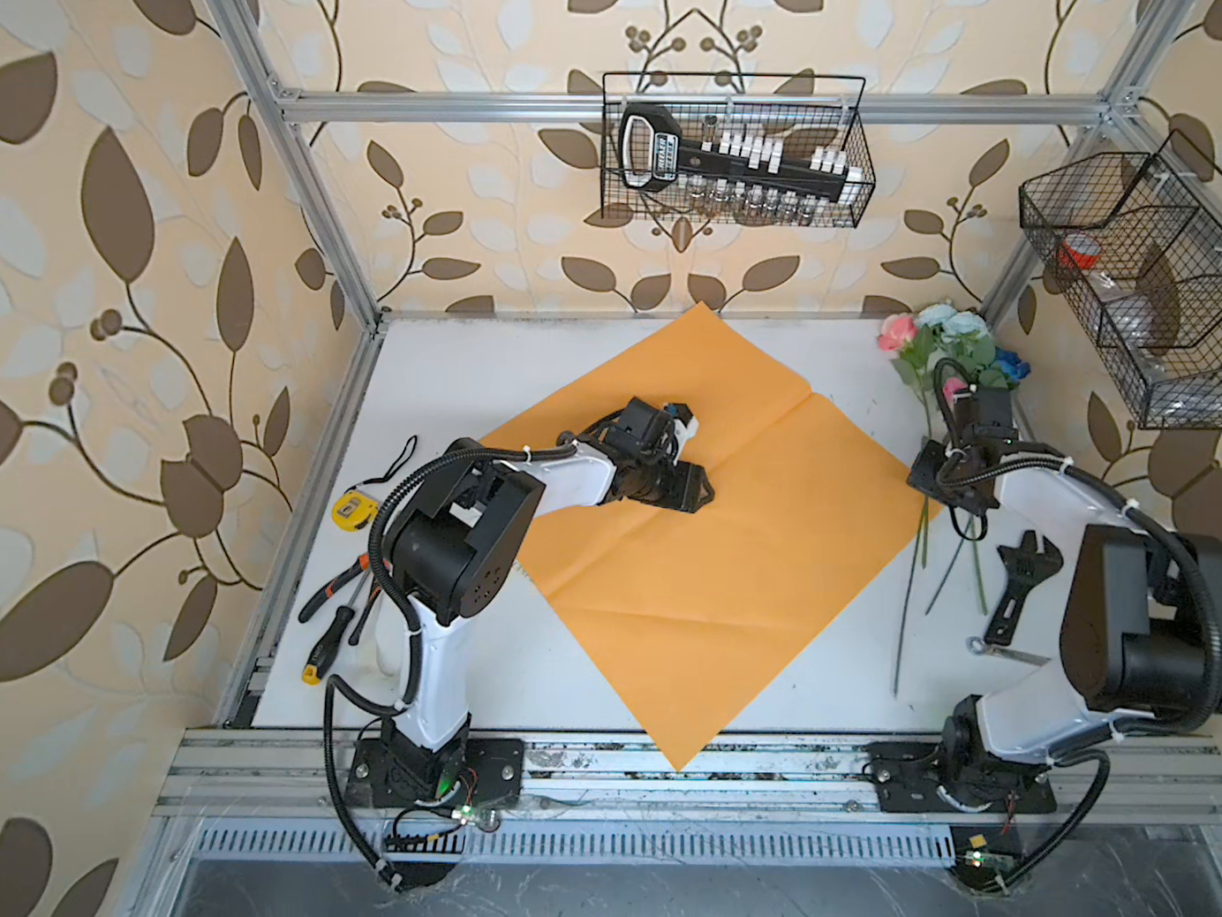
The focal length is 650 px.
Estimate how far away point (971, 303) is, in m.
1.245
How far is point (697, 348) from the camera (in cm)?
118.4
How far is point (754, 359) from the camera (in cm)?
117.0
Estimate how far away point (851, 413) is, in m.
1.086
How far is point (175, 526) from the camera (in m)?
0.766
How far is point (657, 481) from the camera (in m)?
0.857
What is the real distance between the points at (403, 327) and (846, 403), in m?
0.820
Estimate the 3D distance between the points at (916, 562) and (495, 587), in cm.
60.0
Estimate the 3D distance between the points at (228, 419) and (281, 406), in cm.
12.5
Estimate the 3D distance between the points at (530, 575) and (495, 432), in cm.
25.7
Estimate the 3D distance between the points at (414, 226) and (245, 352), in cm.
35.5
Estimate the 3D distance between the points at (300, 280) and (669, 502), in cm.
69.6
